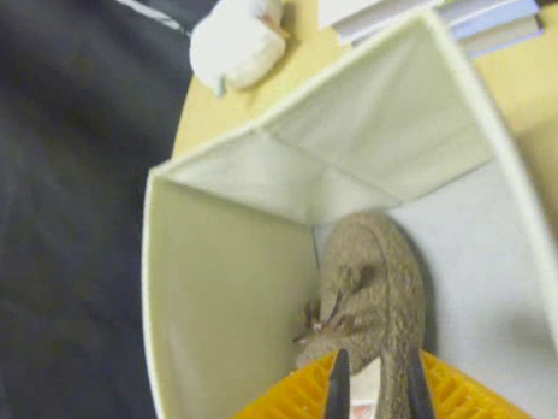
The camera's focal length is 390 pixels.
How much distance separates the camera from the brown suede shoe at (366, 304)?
24.6 centimeters
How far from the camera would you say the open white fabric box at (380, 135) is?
21.6 centimeters
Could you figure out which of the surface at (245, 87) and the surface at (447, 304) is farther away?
the surface at (245, 87)
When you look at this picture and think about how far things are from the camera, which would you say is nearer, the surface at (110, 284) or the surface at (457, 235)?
the surface at (457, 235)
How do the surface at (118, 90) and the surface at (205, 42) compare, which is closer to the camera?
the surface at (205, 42)
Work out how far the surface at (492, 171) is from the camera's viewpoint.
26.1 centimeters
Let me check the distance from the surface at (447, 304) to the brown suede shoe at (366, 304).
6.9 centimeters
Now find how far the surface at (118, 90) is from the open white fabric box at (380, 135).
70.7 centimeters
